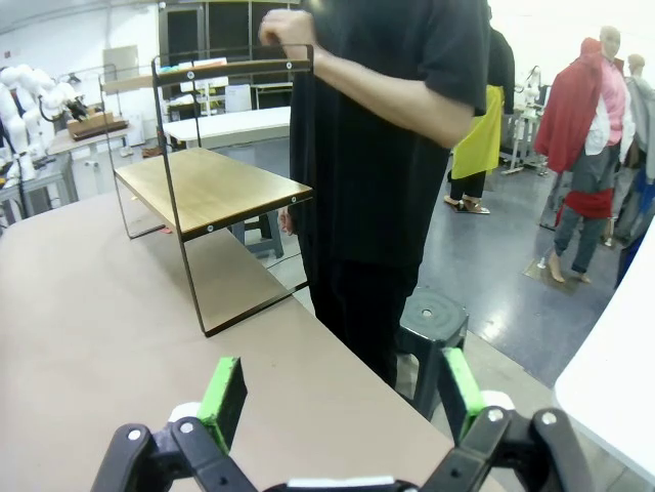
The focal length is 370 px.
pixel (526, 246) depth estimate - 2.478 metres
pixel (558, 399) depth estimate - 0.377 metres
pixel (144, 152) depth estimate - 5.361 metres
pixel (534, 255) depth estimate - 2.346 metres
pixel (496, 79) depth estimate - 2.343 metres
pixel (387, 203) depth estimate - 0.619 metres
